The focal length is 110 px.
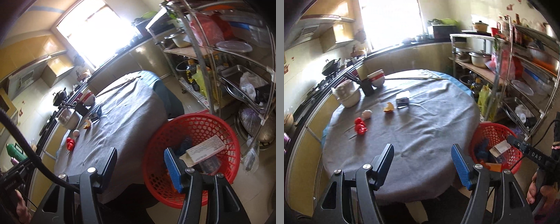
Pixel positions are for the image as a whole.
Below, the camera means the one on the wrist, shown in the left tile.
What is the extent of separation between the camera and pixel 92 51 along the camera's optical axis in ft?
5.777

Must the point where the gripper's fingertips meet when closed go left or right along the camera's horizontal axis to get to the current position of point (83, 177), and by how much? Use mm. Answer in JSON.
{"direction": "left", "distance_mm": 44}

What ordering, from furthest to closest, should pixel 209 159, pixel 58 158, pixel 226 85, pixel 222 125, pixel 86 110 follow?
pixel 86 110 → pixel 58 158 → pixel 226 85 → pixel 209 159 → pixel 222 125

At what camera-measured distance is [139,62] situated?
57.85 inches

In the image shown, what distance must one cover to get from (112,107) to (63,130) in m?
0.771

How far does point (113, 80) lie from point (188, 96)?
3.962 feet

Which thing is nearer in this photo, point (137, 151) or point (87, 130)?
point (137, 151)

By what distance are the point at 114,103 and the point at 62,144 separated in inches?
23.14

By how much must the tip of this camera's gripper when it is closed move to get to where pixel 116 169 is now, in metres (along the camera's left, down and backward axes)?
(0.060, 0.084, -0.112)

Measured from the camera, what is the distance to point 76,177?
69 millimetres

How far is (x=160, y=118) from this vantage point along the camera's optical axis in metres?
0.309

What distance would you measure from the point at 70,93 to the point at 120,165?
1860 mm

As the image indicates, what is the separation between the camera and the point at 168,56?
92.7 centimetres

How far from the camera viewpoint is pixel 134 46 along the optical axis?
4.363 feet

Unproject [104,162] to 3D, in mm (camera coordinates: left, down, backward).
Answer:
(32, 38, -90)

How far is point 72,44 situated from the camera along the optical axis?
1487 mm

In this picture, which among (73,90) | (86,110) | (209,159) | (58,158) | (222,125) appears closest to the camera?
(222,125)

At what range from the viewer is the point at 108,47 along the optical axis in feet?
5.761

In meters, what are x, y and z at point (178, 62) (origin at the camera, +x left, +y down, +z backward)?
(-0.435, -0.676, -1.010)

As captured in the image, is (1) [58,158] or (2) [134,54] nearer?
(1) [58,158]

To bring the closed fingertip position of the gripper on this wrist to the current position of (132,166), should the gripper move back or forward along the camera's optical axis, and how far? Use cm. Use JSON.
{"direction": "forward", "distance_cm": 12.5}

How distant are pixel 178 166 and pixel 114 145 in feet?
0.765

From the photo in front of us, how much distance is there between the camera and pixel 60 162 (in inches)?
19.02

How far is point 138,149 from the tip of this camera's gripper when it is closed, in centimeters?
14.4

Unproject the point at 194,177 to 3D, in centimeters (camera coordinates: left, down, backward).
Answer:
(-4.2, 4.3, -6.5)

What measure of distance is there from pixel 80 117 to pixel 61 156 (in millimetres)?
375

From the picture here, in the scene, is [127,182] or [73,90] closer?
[127,182]
